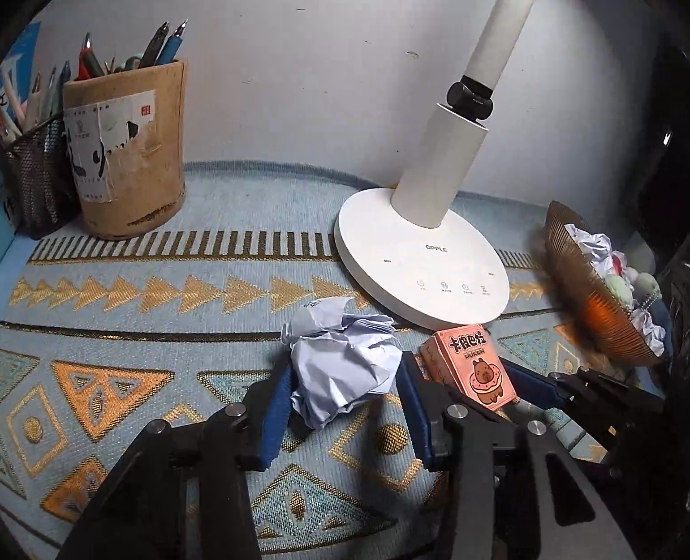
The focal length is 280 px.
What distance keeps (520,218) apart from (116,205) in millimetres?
470

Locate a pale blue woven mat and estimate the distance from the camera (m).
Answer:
(123, 311), 0.121 m

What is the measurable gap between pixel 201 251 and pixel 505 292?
233 millimetres

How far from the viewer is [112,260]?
140mm

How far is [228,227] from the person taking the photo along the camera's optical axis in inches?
7.46

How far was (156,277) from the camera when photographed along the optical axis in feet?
0.472

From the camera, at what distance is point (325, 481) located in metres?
0.099

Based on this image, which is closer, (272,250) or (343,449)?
(343,449)

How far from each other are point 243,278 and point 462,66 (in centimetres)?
27.3

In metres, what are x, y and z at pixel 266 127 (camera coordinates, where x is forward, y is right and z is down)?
(0.213, -0.070, -0.137)

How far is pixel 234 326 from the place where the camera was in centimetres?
14.0

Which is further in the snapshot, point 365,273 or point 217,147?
point 217,147

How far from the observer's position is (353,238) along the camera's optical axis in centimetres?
18.9

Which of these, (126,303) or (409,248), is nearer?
(126,303)

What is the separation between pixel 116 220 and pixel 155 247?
0.039 m

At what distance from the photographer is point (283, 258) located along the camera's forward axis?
0.601 feet

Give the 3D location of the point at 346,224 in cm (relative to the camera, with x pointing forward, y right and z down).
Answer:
(19.7, 0.1, -4.0)

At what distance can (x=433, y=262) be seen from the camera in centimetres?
19.6

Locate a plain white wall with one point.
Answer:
[302, 79]
